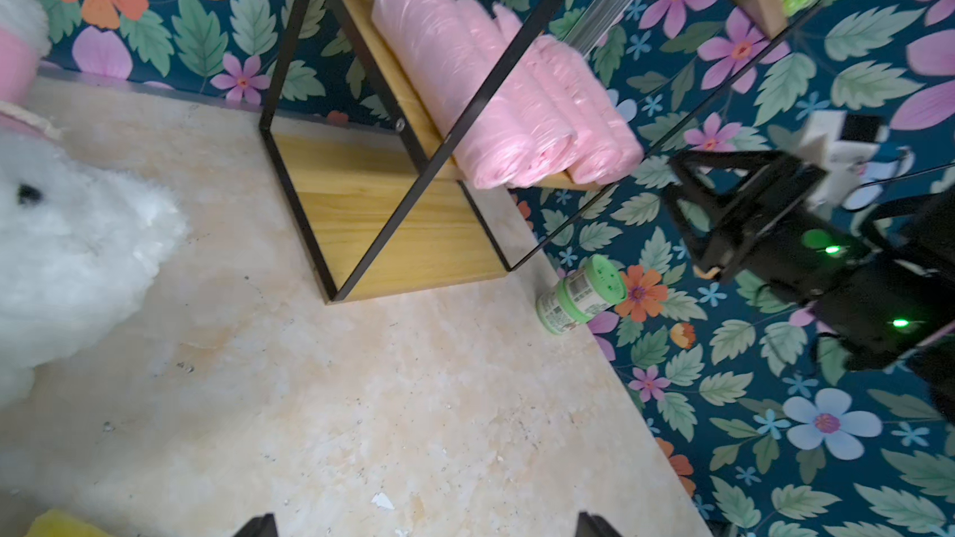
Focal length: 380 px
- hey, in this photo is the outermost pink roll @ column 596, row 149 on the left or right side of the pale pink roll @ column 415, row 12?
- right
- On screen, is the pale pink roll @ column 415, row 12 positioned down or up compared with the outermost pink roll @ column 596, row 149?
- up
